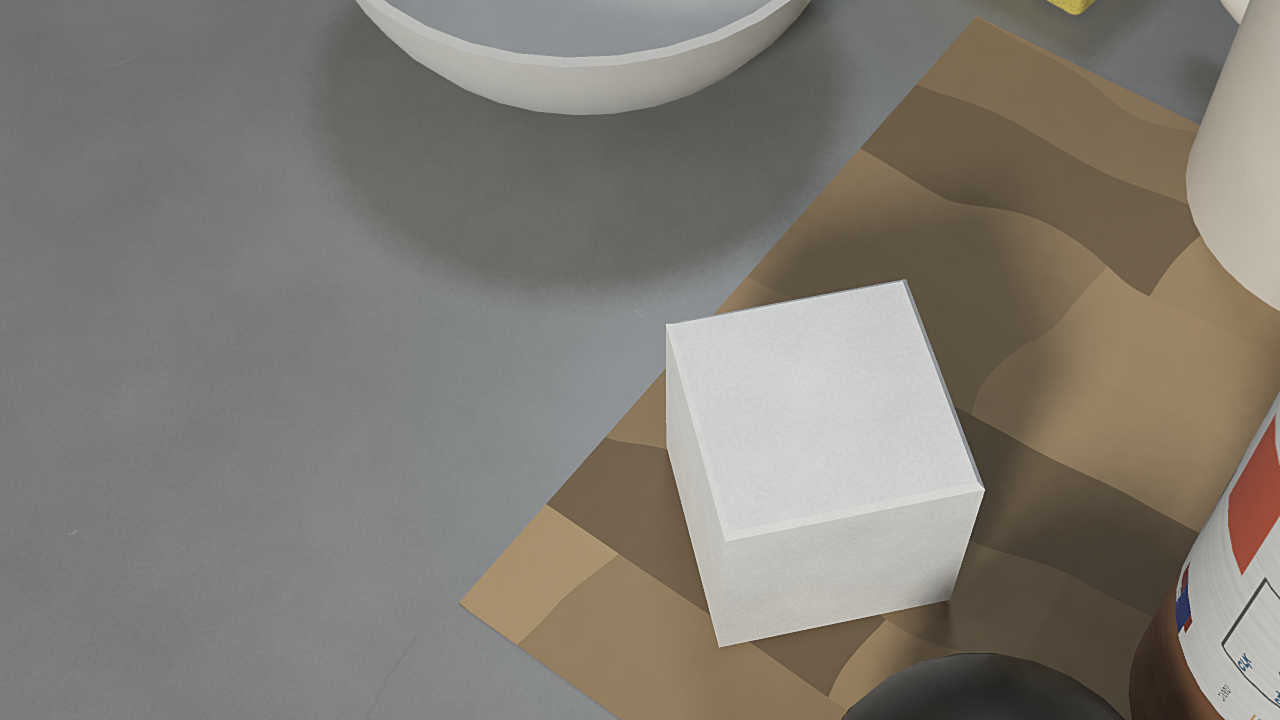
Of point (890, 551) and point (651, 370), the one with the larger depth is point (651, 370).
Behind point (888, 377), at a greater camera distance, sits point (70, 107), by 4.5 inches.
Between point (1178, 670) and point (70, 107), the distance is 12.4 inches.
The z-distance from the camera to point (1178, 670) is 12.7 inches.
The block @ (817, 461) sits 12.9 inches from the camera.
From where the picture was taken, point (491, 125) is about 17.6 inches away.
